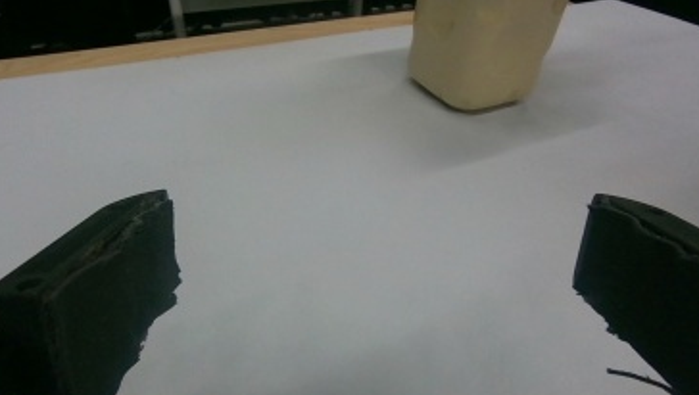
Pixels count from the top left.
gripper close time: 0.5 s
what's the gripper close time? the gripper close time is 0.5 s.
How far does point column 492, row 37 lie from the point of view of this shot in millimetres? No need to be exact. 269 mm
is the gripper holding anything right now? no, nothing
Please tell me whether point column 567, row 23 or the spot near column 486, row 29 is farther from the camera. Point column 567, row 23
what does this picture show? a pale yellowish object with rounded corners stands on a white surface with a wooden edge, with two dark, worn gripper fingers open in the foreground.
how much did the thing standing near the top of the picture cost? i can't tell its price from a photo.
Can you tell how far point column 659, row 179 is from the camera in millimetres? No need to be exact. 269 mm
